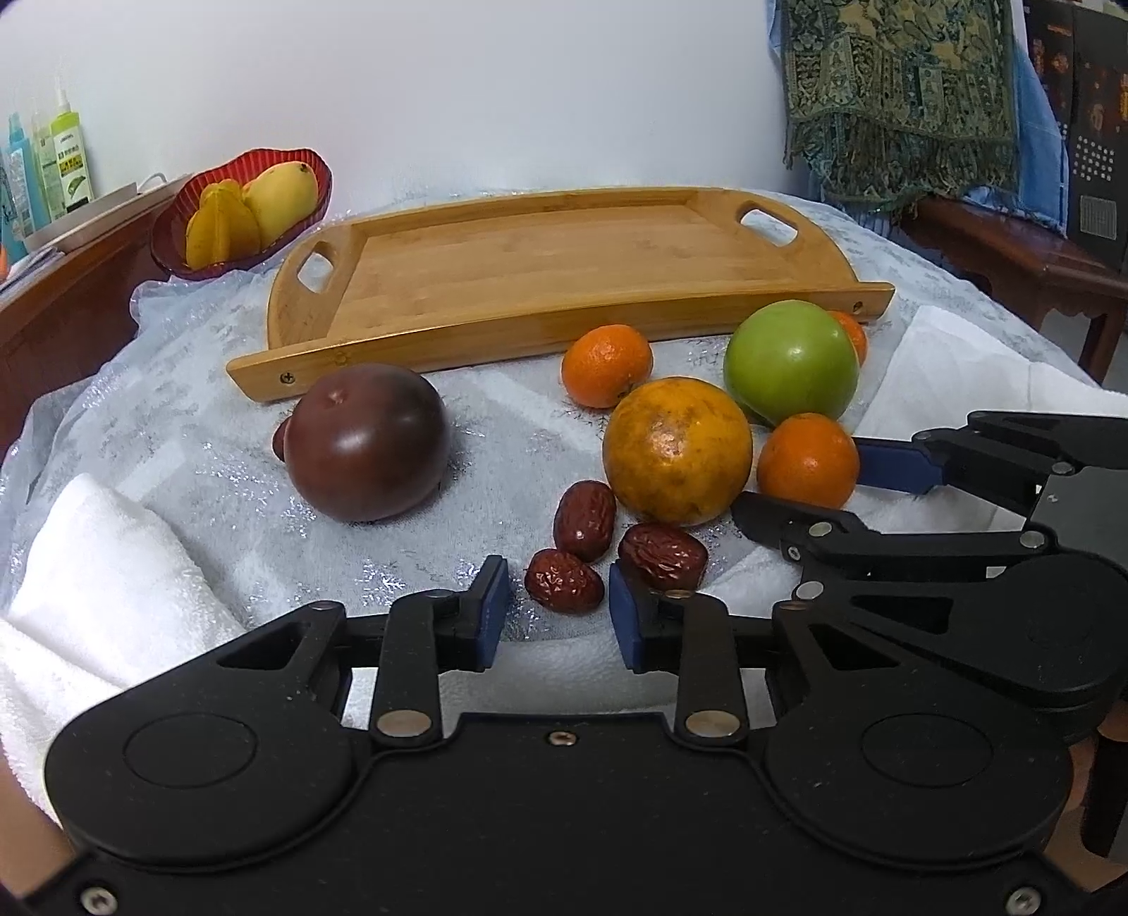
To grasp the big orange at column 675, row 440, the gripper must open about 51 mm.
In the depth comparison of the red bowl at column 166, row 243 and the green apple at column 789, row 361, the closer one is the green apple.
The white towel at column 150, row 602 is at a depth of 128 mm.
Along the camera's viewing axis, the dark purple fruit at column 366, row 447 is 171 mm out.
